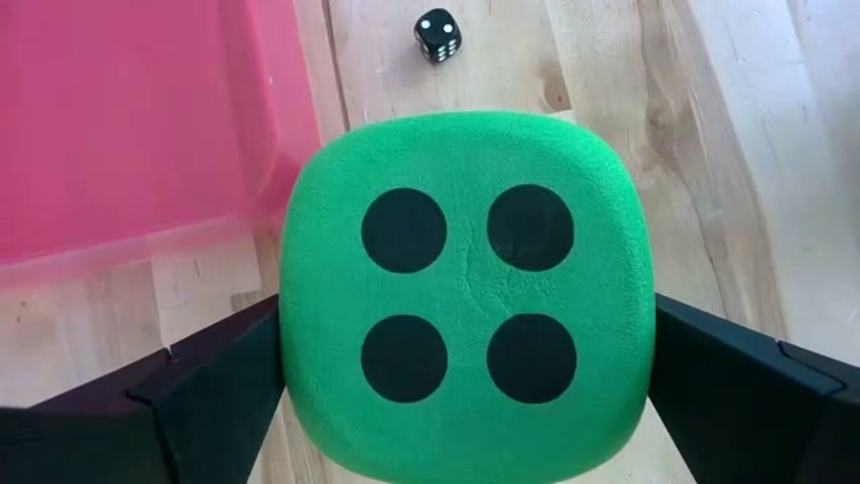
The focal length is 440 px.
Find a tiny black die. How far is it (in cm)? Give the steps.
Position in the image: (433, 36)
Edge pixels: (420, 44), (456, 26)
Size in pixels = sqrt((456 - 420)**2 + (44 - 26)**2) = 40 px
True size ~ 1.5 cm
Depth = focal length * true size / size in pixels = 440 * 1.5 / 40 = 16.5 cm
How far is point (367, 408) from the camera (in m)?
0.087
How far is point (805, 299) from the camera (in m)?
0.157
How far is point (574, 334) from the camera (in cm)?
8.5
